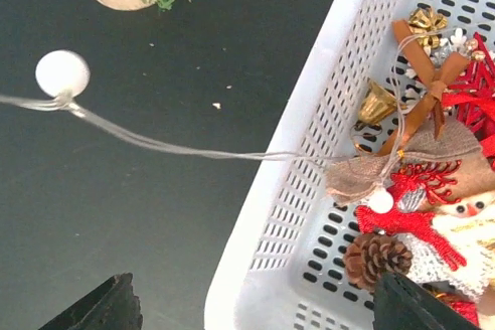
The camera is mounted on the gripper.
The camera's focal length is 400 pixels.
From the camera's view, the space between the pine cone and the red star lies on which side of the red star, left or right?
Left

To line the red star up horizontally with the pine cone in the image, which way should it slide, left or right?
Left

